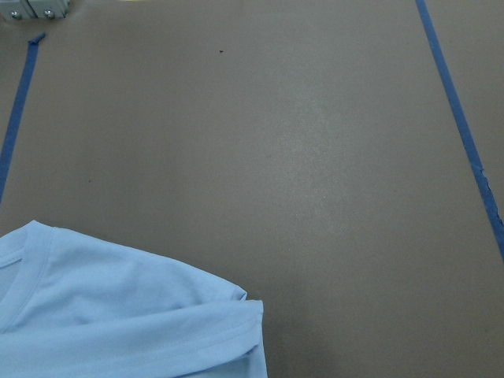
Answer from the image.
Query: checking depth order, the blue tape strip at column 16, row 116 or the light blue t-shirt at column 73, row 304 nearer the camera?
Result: the light blue t-shirt
